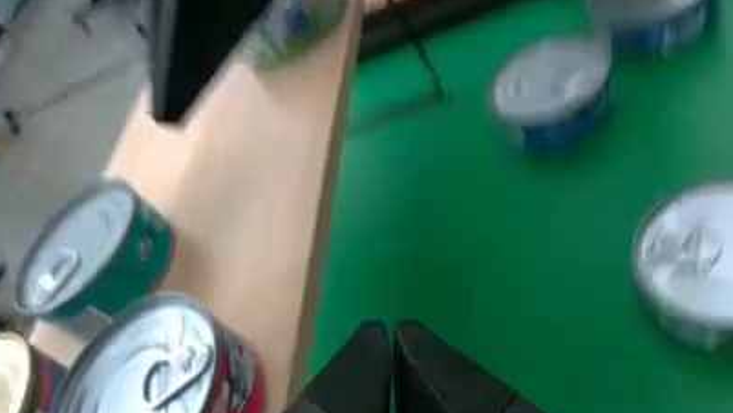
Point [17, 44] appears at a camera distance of 479.6 cm.
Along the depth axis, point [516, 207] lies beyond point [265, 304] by 15.8 cm.
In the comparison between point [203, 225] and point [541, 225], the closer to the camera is point [203, 225].
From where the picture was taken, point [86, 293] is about 27.4 cm away.
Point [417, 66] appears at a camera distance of 56.8 cm.
